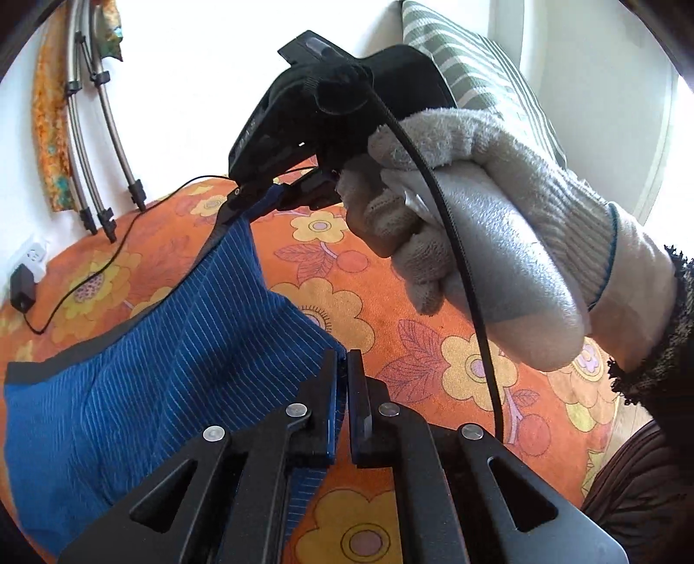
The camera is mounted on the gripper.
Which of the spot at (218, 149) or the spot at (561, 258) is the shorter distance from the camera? The spot at (561, 258) is closest.
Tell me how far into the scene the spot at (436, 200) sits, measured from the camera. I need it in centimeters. Close to 9.1cm.
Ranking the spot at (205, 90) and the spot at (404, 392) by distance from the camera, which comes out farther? My answer is the spot at (205, 90).
